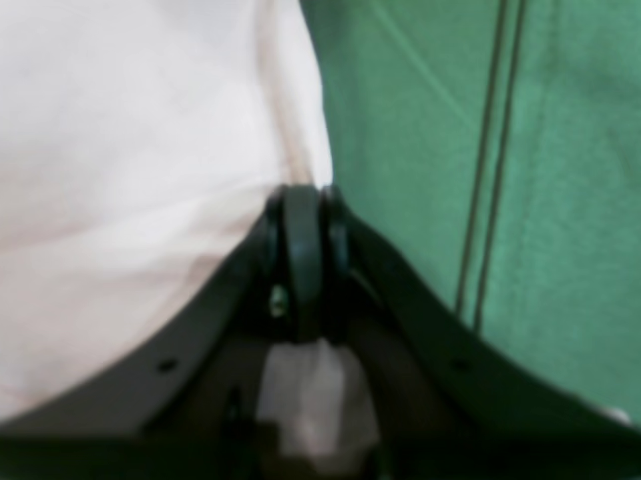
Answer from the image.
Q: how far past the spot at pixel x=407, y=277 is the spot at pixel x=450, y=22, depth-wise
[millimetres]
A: 32
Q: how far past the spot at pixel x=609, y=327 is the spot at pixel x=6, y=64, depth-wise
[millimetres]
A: 22
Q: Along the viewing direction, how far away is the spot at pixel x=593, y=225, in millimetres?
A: 107
